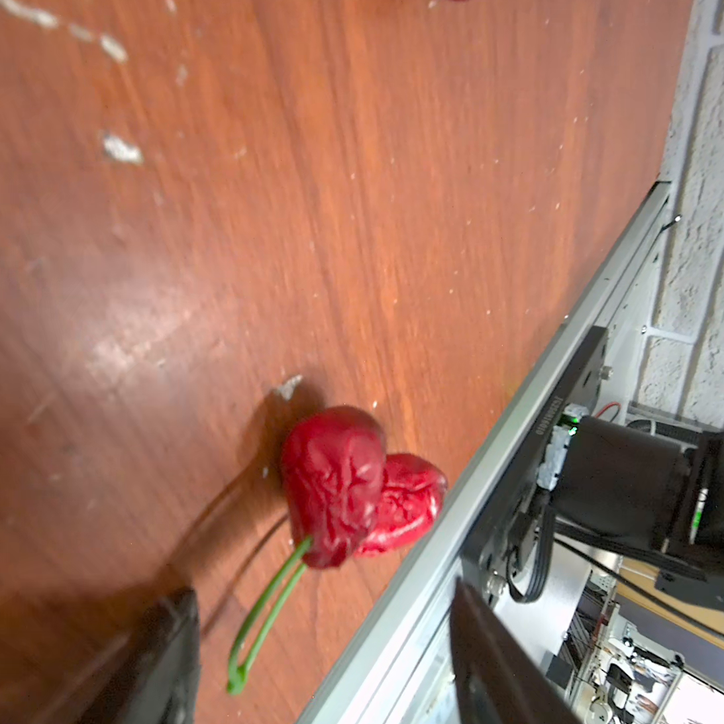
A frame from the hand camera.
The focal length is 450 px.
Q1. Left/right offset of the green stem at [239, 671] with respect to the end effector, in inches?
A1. left 0.8

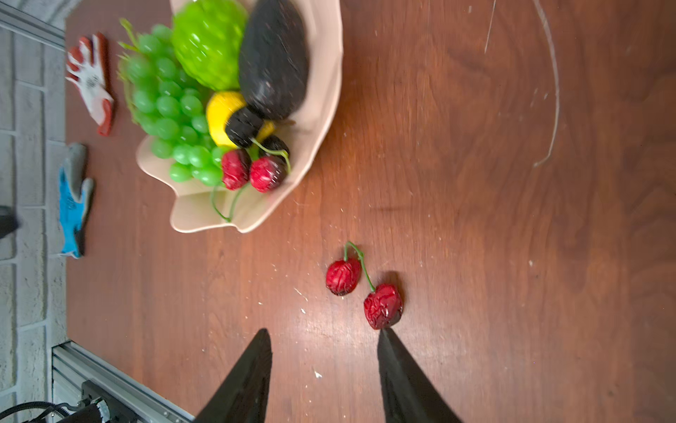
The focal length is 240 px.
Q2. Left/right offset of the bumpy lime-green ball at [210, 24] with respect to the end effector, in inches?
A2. left 3.6

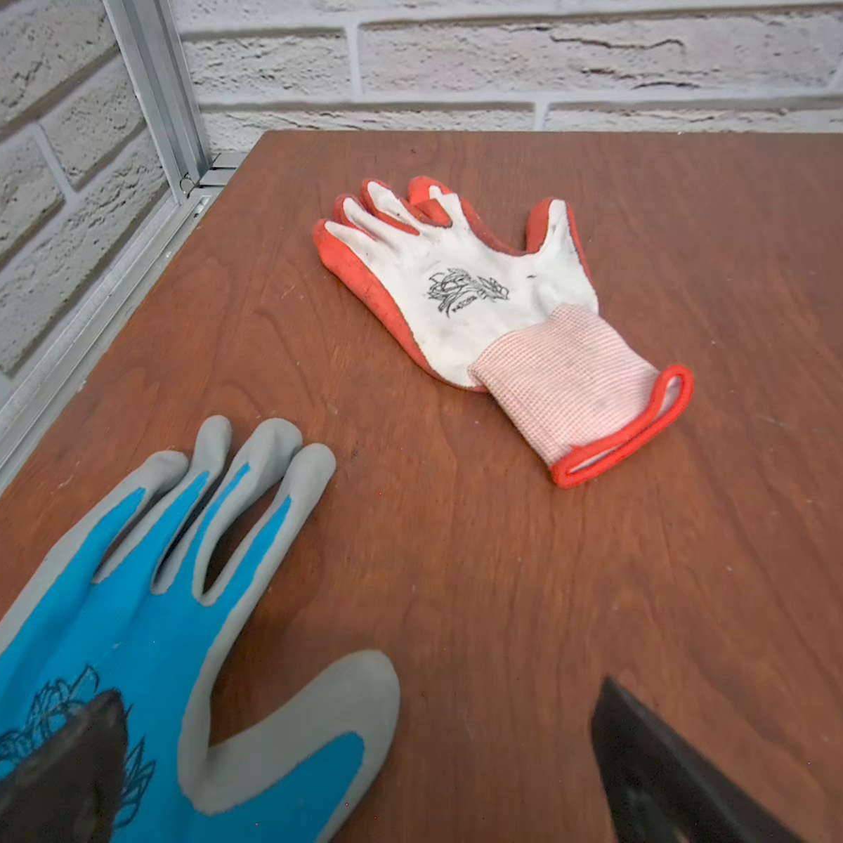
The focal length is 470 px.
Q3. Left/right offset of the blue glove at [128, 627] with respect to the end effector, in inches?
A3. left 2.8

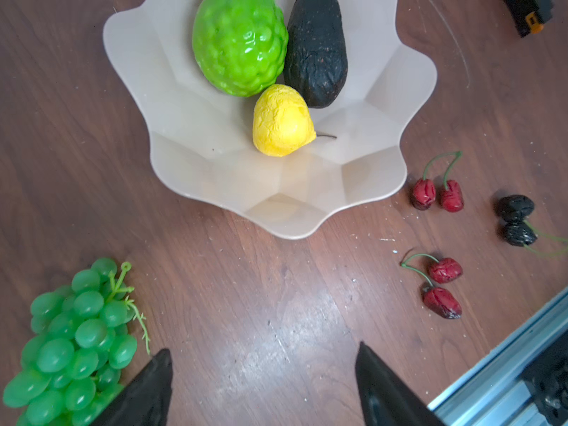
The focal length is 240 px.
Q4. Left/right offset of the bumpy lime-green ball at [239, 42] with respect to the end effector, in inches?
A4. left 0.7

